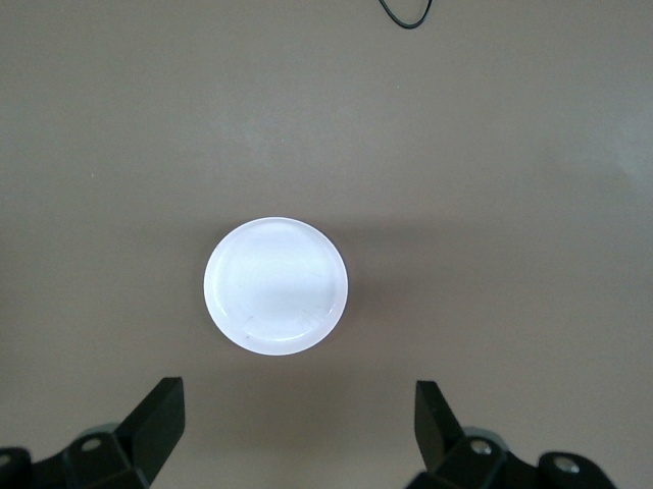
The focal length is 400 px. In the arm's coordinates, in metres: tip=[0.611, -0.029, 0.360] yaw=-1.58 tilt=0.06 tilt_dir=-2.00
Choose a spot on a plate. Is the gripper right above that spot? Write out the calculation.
Plate: pixel (275, 277)
Where the gripper would land: (302, 253)
Offset right in the image ≈ -0.035 m
Offset up in the image ≈ -0.031 m
Image right, in the arm's axes = (cos(yaw), sin(yaw)) = (cos(-1.58), sin(-1.58)) = (-0.009, -1.000)
Image up, in the arm's axes = (-sin(yaw), cos(yaw)) = (1.000, -0.009)
Move = offset right × image right + offset up × image up = -0.035 × (-0.009, -1.000) + (-0.031) × (1.000, -0.009) = (-0.031, 0.035) m
New position = tip + move = (0.611, -0.029) + (-0.031, 0.035) = (0.580, 0.006) m
Distance to move = √((-0.031)² + 0.035²) = 0.047 m
Lined up (within 0.02 m)? 0.047 ≥ 0.02, so no
